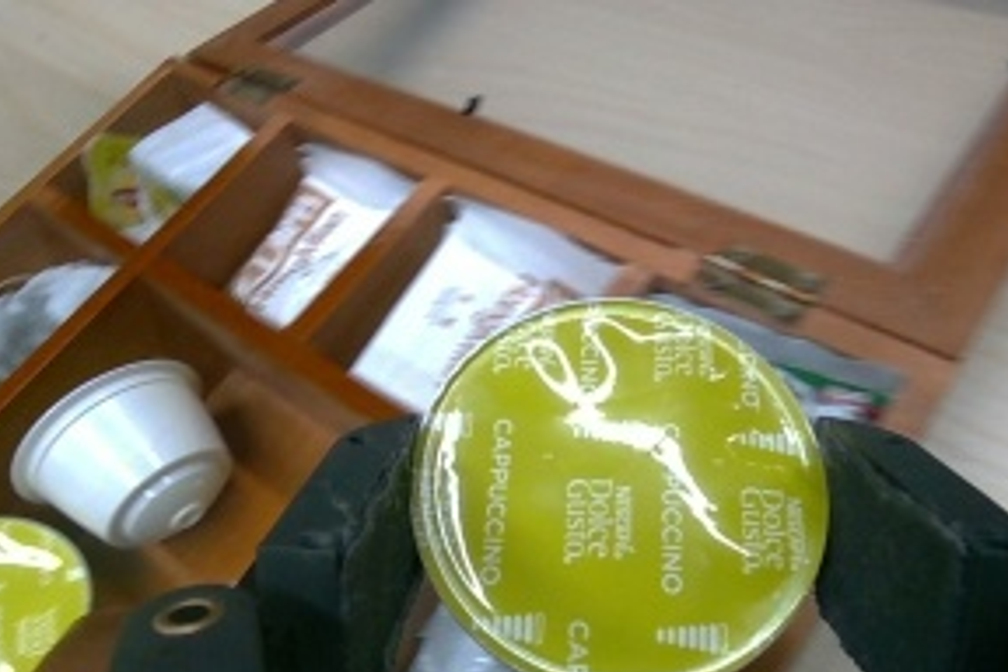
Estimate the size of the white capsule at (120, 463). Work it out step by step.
Physical span ≈ 4.5 cm
Opposite edges: (81, 385), (159, 541)
Span in the image = sqrt((159 - 81)^2 + (541 - 385)^2) = 174 px
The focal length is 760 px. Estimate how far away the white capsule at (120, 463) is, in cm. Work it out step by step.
Depth = focal length * physical span / span in the image = 760 * 4.5 / 174 = 19.7 cm
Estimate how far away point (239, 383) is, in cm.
24.3
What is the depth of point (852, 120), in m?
0.24
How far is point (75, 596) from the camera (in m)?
0.19
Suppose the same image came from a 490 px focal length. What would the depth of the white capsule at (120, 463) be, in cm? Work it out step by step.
Depth = focal length * physical span / span in the image = 490 * 4.5 / 174 = 12.7 cm
